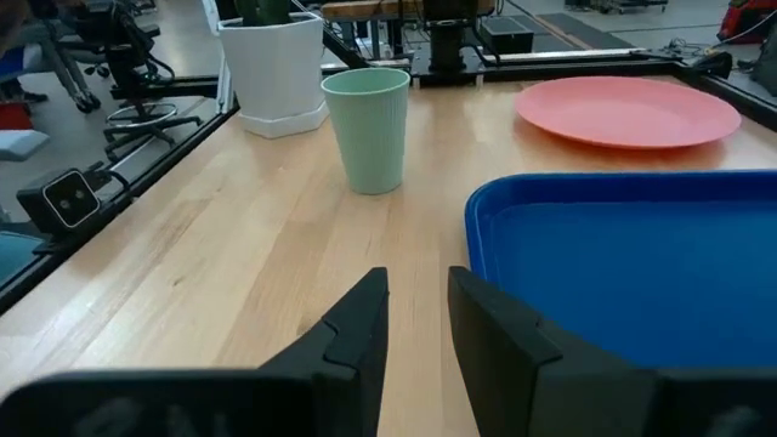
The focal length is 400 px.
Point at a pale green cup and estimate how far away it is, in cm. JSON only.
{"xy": [355, 114], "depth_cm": 33.7}
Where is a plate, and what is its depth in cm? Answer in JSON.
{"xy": [624, 113], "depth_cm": 51.5}
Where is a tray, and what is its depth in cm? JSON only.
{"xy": [635, 254], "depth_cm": 29.4}
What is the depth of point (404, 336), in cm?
24.9
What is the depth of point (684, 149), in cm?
42.3
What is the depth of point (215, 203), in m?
0.406
